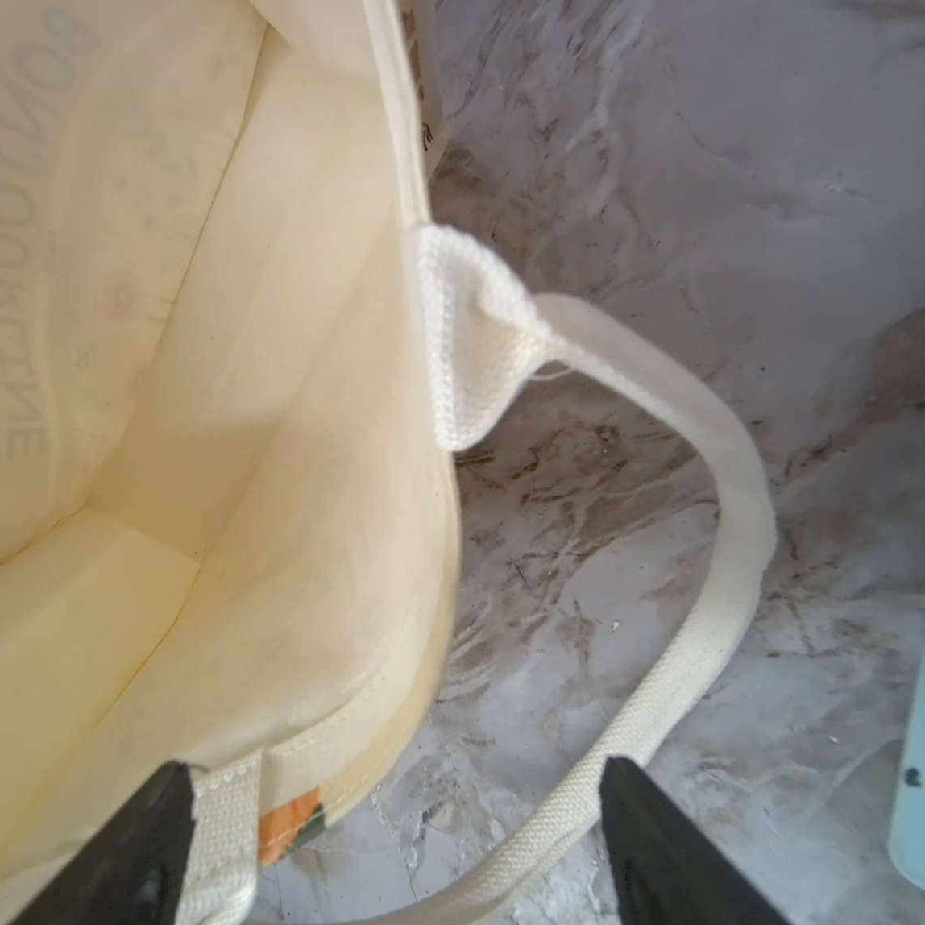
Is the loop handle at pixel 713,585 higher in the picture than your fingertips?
Yes.
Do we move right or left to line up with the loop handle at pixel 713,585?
Right.
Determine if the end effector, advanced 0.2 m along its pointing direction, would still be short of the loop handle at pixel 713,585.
No.
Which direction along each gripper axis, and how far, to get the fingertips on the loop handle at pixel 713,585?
0.120 m right / 0.038 m down / 0.108 m forward.
